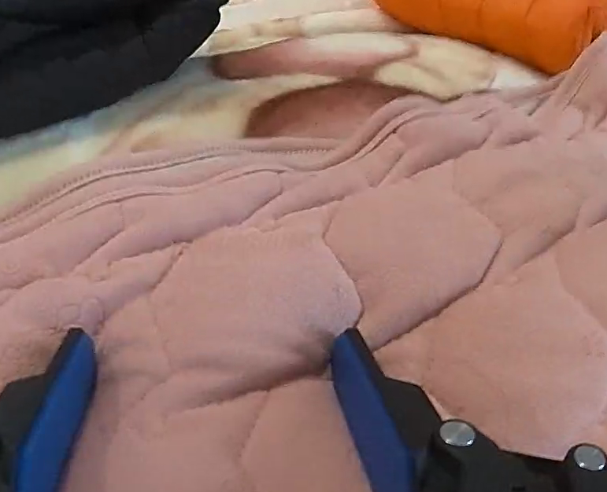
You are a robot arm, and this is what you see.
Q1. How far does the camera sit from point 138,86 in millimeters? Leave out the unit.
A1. 260

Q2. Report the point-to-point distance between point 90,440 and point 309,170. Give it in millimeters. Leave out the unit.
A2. 113

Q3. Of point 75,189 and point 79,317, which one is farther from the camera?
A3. point 75,189

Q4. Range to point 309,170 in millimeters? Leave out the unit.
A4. 167

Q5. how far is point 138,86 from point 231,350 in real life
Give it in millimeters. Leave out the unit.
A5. 207

